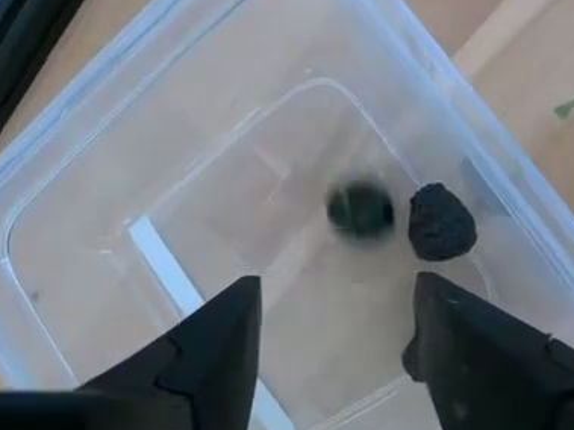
viewer distance to the tupperware at pixel (67, 179) - 23.2 cm
pixel (320, 246) z-depth - 20.3 cm
distance pixel (14, 133) to the tupperware at pixel (67, 179) - 3.8 cm
pixel (14, 133) observed depth - 23.8 cm
measured distance pixel (23, 236) to pixel (441, 370) - 22.2 cm
pixel (441, 370) or pixel (64, 303) farther away - pixel (64, 303)
